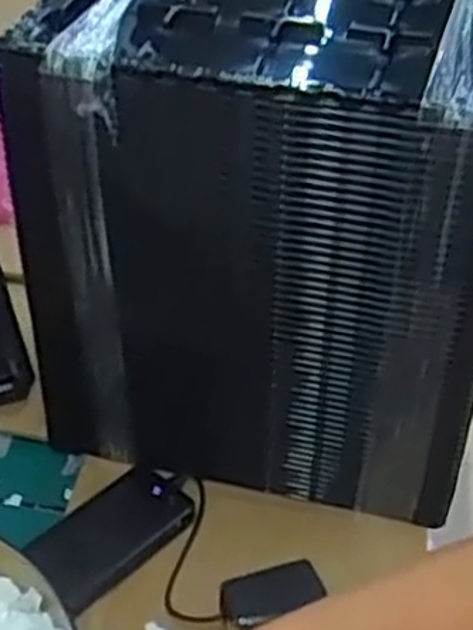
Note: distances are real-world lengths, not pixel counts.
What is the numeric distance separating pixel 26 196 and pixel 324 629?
0.45m

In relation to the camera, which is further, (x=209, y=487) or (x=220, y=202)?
(x=209, y=487)

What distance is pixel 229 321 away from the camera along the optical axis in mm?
805

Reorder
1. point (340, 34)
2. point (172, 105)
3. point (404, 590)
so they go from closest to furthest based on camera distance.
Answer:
point (404, 590) < point (172, 105) < point (340, 34)

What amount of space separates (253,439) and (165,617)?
17.1cm

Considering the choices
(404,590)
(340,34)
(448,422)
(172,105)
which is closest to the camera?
(404,590)

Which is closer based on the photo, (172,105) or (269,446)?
(172,105)

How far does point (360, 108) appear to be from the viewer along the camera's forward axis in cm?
64.5

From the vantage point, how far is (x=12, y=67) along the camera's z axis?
0.68 meters

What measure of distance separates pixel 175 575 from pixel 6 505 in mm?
182

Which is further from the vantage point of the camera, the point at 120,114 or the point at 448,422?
the point at 448,422

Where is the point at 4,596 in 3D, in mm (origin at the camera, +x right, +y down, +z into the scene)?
(-183, 222, 775)

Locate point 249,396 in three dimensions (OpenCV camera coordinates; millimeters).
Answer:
(11, 70, 847)

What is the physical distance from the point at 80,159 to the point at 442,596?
1.363 feet

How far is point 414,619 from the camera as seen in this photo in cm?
46.1

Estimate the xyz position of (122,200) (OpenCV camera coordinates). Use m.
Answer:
(-0.085, -0.086, 0.737)

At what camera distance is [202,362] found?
2.737 feet

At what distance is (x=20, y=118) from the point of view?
0.72 meters

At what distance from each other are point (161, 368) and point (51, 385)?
128 mm

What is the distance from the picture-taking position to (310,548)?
84.5 centimetres

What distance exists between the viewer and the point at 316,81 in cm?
65.3

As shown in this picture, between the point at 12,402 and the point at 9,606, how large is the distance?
25.5cm

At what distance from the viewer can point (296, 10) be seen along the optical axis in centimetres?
79.1
